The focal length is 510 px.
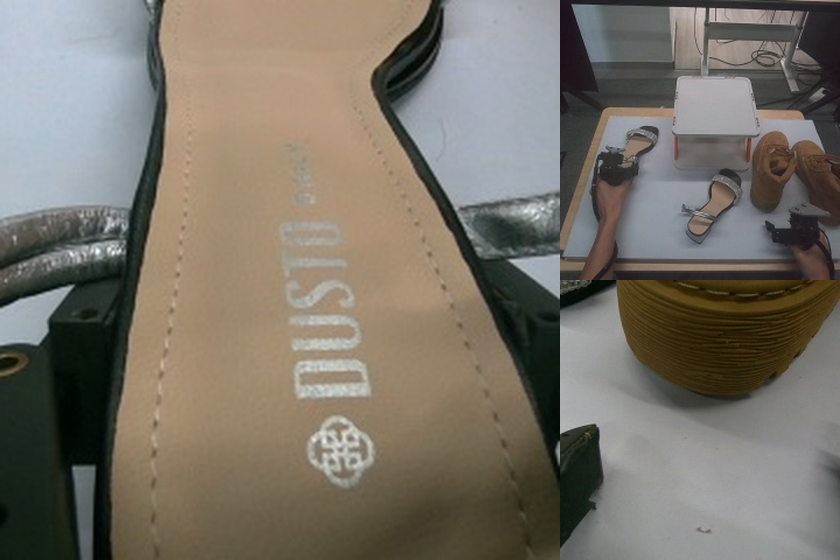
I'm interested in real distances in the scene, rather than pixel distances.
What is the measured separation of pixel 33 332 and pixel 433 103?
12.4 cm

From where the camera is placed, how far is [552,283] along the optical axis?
126 mm

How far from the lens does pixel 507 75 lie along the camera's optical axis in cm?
15.8

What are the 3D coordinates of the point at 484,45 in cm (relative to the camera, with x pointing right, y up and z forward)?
(6.5, 7.5, 16.3)

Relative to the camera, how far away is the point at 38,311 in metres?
0.108

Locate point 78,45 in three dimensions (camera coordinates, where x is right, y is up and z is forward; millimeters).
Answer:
(-61, 71, 151)

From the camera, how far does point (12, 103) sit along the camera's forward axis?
13.9 cm

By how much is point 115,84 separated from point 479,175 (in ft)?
0.348

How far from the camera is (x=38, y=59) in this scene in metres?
0.147

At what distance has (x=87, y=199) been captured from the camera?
12.7 cm

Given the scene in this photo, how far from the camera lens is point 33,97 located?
0.141 m

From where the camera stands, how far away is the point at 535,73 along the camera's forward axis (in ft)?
0.523

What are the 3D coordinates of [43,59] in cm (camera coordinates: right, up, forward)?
(-7.0, 6.6, 14.8)

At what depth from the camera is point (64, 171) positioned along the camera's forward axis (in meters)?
0.131
